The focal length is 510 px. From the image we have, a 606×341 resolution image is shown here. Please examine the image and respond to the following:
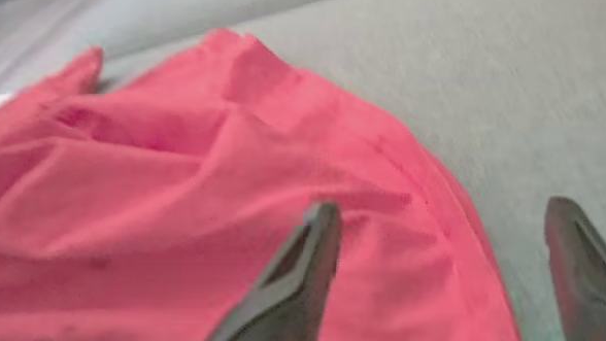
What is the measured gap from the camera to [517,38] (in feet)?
0.844

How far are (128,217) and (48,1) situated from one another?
119.56 inches

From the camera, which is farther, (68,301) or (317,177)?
(68,301)

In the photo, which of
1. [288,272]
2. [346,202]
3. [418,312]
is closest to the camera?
[288,272]

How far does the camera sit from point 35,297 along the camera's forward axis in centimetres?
22.0

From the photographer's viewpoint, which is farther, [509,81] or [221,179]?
[509,81]

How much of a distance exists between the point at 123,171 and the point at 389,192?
0.102 metres

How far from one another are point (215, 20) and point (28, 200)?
0.455 meters

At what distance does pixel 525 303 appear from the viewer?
149 millimetres

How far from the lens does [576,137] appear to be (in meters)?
0.187

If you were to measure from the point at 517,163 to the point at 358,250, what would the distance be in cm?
7.5

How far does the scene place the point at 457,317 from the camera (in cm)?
15.1

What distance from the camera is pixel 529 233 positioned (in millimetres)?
165

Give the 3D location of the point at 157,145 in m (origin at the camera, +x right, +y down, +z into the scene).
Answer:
(-0.060, -0.010, 0.240)

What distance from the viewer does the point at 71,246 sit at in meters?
0.204

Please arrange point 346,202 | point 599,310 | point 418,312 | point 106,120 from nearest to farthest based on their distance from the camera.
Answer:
point 599,310, point 418,312, point 346,202, point 106,120

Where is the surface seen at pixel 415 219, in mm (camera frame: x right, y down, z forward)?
(41, 18, 185)

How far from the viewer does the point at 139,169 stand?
0.216 meters

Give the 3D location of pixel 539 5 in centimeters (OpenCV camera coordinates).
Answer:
(13.7, -9.9, 27.7)

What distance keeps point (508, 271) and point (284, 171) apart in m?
0.087

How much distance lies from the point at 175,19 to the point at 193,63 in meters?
0.331

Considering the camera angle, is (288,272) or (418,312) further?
(418,312)

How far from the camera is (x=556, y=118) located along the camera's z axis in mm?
199
